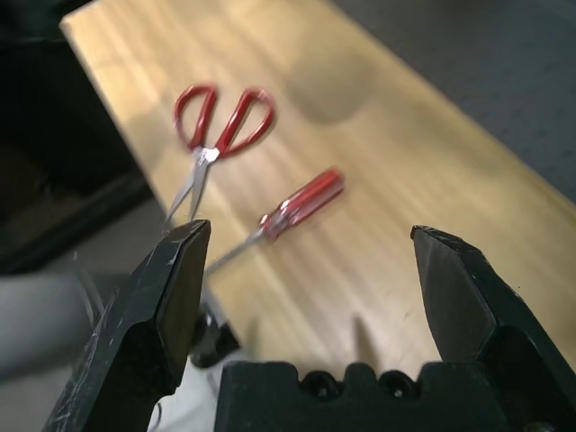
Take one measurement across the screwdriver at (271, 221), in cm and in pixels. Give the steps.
Real span: about 2.1 cm
Opposite edges: (266, 214), (280, 233)
Span in pixels = sqrt((280 - 266)^2 + (233 - 214)^2) = 24 px
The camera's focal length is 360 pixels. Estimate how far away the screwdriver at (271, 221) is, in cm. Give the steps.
Distance = focal length * real span / span in pixels = 360 * 2.1 / 24 = 31.5 cm
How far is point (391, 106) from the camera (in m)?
0.360
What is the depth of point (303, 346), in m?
0.284
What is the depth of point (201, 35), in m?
0.445
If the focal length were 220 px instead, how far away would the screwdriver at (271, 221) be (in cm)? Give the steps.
Distance = focal length * real span / span in pixels = 220 * 2.1 / 24 = 19.2 cm
